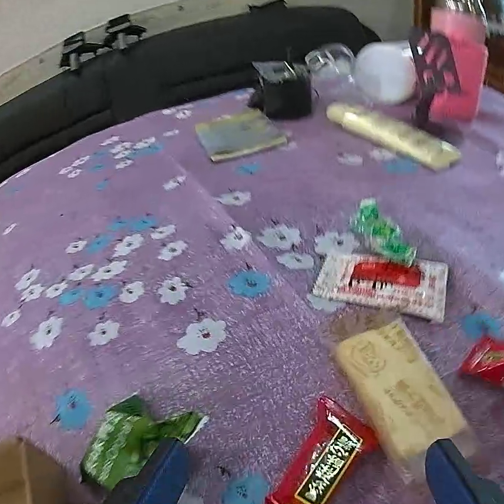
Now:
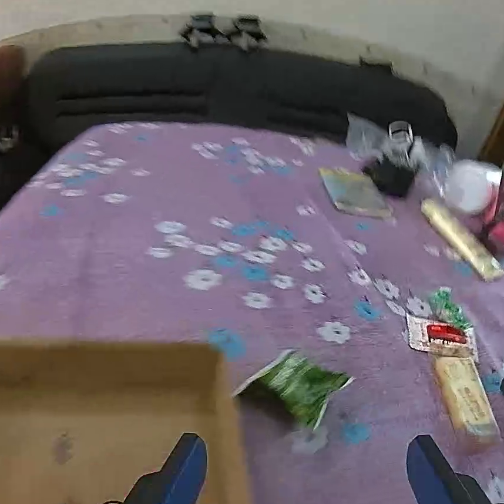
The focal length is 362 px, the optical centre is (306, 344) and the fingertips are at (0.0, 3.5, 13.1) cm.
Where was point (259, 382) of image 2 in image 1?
[83, 466]
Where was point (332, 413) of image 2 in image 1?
[208, 469]
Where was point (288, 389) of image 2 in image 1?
[105, 469]
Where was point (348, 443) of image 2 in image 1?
out of view
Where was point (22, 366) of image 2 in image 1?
out of view
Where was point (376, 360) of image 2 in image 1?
[269, 358]
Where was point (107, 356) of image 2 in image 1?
out of view
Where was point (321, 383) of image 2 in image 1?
[155, 444]
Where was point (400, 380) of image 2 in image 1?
[309, 382]
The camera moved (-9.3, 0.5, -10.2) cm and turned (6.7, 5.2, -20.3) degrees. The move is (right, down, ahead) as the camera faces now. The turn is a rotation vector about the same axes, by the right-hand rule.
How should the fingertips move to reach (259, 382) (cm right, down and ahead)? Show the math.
Match in image 1: (83, 466)
Lens distortion: too large to triangulate
Estimated depth ≈ 22.2 cm
Right of the camera = (x - centre x) · depth / focal length = (259 - 306) · 22.2 / 362 = -2.9 cm
Down from the camera = (y - centre y) · depth / focal length = (382 - 344) · 22.2 / 362 = 2.3 cm
Offset = (right, down, depth) - fingertips = (-2.9, 2.3, 22.2) - (0.0, 3.5, 13.1) = (-2.9, -1.2, 9.1) cm
Between the fingers? no
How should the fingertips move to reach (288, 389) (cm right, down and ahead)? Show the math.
Match in image 1: (105, 469)
Lens distortion: too large to triangulate
Estimated depth ≈ 20.7 cm
Right of the camera = (x - centre x) · depth / focal length = (288 - 306) · 20.7 / 362 = -1.0 cm
Down from the camera = (y - centre y) · depth / focal length = (389 - 344) · 20.7 / 362 = 2.6 cm
Offset = (right, down, depth) - fingertips = (-1.0, 2.6, 20.7) - (0.0, 3.5, 13.1) = (-1.0, -0.9, 7.6) cm
Between the fingers? no
